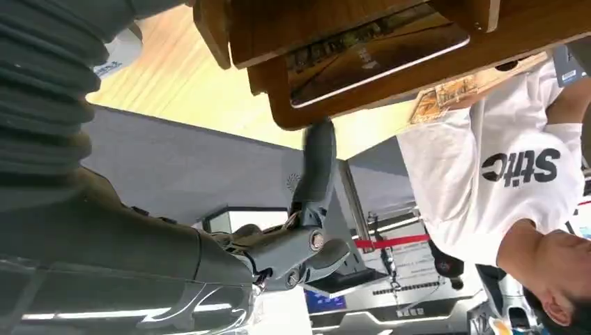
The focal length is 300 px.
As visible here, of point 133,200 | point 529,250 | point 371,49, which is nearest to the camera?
point 371,49

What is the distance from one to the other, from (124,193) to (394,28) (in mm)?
2805

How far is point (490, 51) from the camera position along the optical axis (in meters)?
0.120

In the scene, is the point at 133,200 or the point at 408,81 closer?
the point at 408,81

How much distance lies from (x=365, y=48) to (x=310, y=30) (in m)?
0.027

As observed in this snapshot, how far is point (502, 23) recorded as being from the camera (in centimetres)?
12.2

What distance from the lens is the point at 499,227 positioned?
673mm

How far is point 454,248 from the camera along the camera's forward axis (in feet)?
2.227

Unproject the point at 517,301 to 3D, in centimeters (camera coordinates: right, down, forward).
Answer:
(106.1, 62.9, 143.0)

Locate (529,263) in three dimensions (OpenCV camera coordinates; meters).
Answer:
(0.494, 0.198, 0.632)

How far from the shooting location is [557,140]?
0.712 m

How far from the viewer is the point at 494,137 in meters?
0.686

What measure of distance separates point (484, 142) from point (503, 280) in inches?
45.69

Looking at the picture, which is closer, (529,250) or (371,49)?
(371,49)

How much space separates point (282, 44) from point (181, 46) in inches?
6.78

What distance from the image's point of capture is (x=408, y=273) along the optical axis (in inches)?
258.42

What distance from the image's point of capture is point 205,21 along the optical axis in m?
0.112

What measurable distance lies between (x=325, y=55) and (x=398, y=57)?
0.090 feet

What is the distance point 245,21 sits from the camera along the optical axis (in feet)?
0.421

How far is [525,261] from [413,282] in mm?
6614

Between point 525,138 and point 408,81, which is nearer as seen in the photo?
point 408,81

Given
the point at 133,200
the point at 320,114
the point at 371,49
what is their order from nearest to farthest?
1. the point at 371,49
2. the point at 320,114
3. the point at 133,200

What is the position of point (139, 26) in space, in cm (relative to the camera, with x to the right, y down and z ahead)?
(-11.9, -10.8, 22.6)
